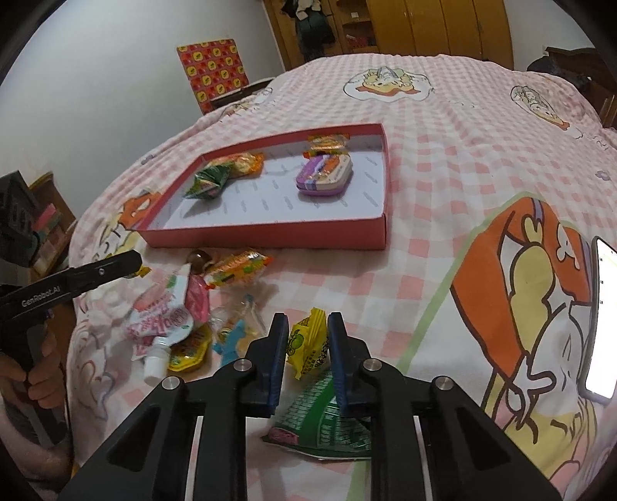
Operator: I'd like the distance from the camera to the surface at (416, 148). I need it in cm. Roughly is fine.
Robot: Around 24 cm.
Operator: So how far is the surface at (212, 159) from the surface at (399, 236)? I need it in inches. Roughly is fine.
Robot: Around 12 in, point to point.
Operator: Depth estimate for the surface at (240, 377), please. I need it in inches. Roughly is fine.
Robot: Its depth is about 3 in.
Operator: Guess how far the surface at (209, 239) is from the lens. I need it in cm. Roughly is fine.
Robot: About 21 cm from the camera.
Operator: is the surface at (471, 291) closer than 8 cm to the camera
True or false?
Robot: False.
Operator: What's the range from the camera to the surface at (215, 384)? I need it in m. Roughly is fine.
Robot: Close to 0.07 m.
